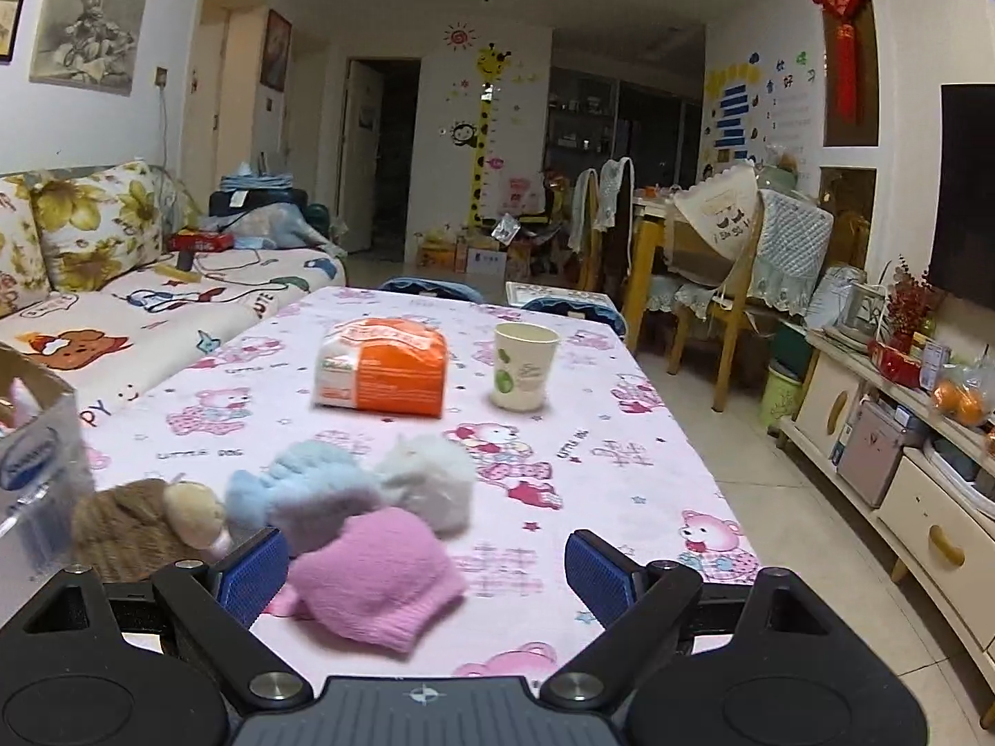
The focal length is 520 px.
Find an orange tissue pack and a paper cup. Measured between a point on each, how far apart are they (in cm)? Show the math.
Orange tissue pack: pixel (383, 374), depth ~ 44.0 cm
Paper cup: pixel (522, 365), depth ~ 46.9 cm
Gap in the image plane ~ 12.6 cm
Depth gap = 46.9 - 44.0 = 2.9 cm
Straight-line distance = sqrt(gap in the image plane**2 + depth gap**2) = sqrt(12.6**2 + 2.9**2) = 12.9 cm
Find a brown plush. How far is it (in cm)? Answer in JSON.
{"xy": [139, 521], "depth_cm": 21.2}
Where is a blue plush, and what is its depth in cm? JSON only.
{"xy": [302, 483], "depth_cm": 25.5}
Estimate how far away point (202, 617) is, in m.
0.075
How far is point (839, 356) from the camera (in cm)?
109.4
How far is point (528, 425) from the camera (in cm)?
46.4
